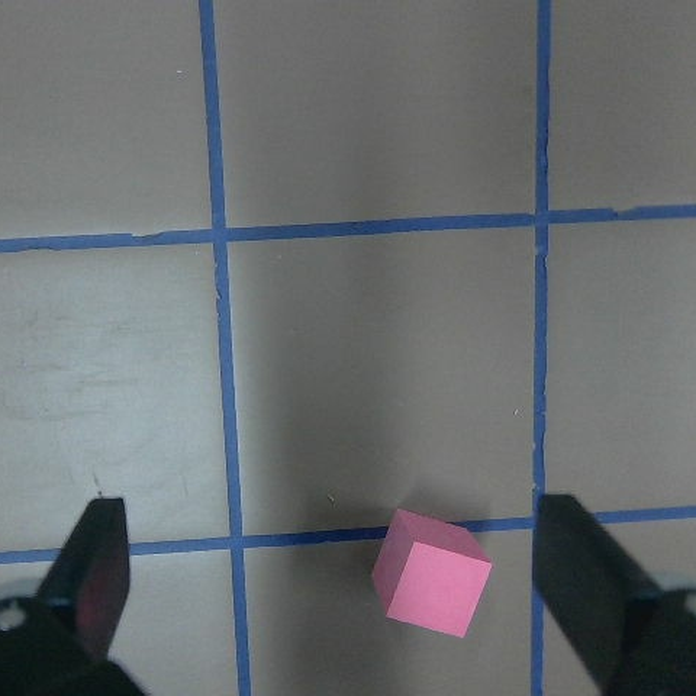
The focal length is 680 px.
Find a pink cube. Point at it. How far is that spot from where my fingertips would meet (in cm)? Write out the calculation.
Where the fingertips would meet: pixel (330, 510), depth ≈ 15.9 cm
Pink cube: pixel (432, 569), depth ≈ 47.8 cm
Forward = object depth − fingertip depth = 47.8 − 15.9 = 31.9 cm
Right of the fingertips ≈ 9.5 cm
Down from the fingertips ≈ 11.9 cm
Distance = √(forward² + right² + down²) = √(31.9² + 9.5² + 11.9²) = 35.3 cm
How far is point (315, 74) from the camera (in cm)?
48.3
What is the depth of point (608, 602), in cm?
11.1
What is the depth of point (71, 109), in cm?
48.0
